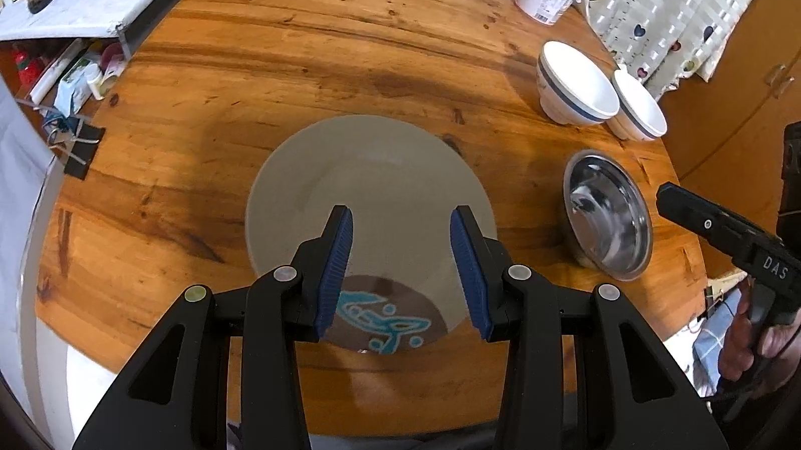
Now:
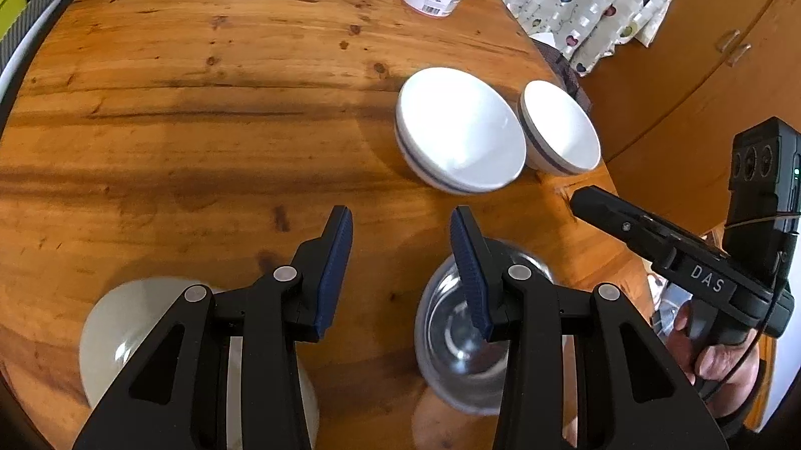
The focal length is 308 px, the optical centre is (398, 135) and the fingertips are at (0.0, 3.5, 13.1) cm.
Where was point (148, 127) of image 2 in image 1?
[344, 40]
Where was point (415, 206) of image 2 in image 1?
[545, 132]
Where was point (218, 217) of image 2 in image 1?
[411, 105]
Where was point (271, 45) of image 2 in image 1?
[434, 13]
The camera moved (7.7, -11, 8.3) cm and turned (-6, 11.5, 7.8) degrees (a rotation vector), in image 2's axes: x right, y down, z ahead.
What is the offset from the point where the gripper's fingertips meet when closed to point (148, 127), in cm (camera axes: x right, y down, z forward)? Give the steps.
Match in image 1: (344, 40)
Lens distortion: large, but it has little effect on this depth
Corrected for the turn = (344, 40) rotated by (6, -11.5, -7.8) degrees = (257, 10)
Disparity in y = 10 − 127 = -117 px
Pixels from centre = 10 − 135 = -125 px
Depth = (focal length × move down − pixels from centre × move ahead) ÷ disparity = (308 × (-11) − (-125) × 8.3) ÷ (-117) = (-3388 − (-1037.5)) ÷ (-117) = -2350.5 ÷ (-117) = 20.1 cm
Right of the camera ≈ -21.6 cm
Down from the camera ≈ -0.7 cm
Offset = (right, down, depth) − fingertips = (-21.6, -0.7, 20.1) − (0.0, 3.5, 13.1) = (-21.6, -4.2, 7.0) cm
Would closing now pinch that exact spot? no
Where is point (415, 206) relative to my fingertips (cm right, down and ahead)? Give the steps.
Match in image 1: (545, 132)
Lens distortion: small
Corrected for the turn = (545, 132) rotated by (6, -11.5, -7.8) degrees = (472, 86)
Disparity in y = 86 − 206 = -120 px
Pixels from centre = 86 − 135 = -49 px
Depth = (focal length × move down − pixels from centre × move ahead) ÷ disparity = (308 × (-11) − (-49) × 8.3) ÷ (-120) = (-3388 − (-406.7)) ÷ (-120) = -2981.3 ÷ (-120) = 24.8 cm
Right of the camera = (x − centre x) × depth ÷ focal length = (415 − 398) × 24.8 ÷ 308 = 1.4 cm
Down from the camera = (y − centre y) × depth ÷ focal length = (206 − 135) × 24.8 ÷ 308 = 5.7 cm
Offset = (right, down, depth) − fingertips = (1.4, 5.7, 24.8) − (0.0, 3.5, 13.1) = (1.4, 2.2, 11.7) cm
Would closing now pinch that exact spot? no
